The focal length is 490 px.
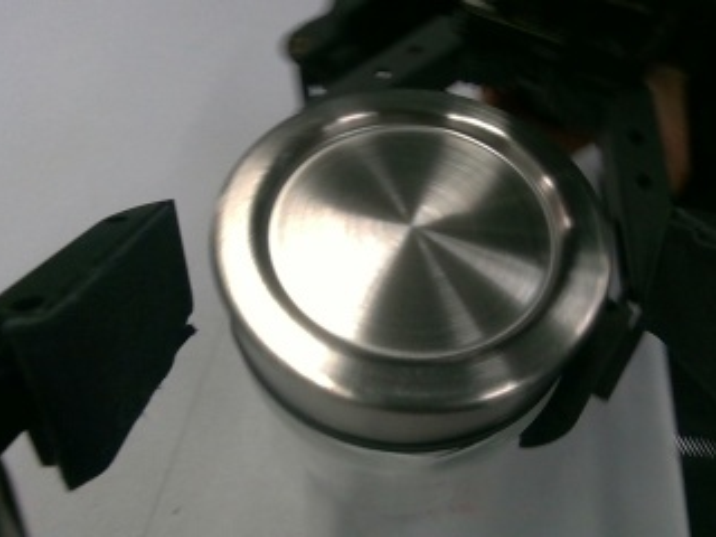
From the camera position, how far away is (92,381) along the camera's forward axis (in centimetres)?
6.9

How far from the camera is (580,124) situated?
12.9 centimetres

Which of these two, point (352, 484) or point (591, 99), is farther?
point (352, 484)

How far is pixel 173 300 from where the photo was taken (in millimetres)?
85

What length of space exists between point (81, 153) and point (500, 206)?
25.5 cm

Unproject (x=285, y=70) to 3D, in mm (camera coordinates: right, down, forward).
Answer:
(-46, -126, 312)

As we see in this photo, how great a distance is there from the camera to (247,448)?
0.195m

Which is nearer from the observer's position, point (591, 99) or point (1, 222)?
point (591, 99)

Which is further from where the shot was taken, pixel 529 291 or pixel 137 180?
pixel 137 180

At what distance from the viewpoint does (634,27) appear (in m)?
0.120

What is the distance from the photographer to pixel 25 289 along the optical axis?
66 millimetres

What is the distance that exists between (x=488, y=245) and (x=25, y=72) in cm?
33.1

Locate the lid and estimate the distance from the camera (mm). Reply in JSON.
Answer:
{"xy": [415, 240], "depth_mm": 97}

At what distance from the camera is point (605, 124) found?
0.388ft

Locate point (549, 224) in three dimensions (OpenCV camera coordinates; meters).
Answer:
(0.040, -0.009, 0.098)

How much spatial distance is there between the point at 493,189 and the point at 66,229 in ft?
0.742

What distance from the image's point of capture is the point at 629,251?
106mm
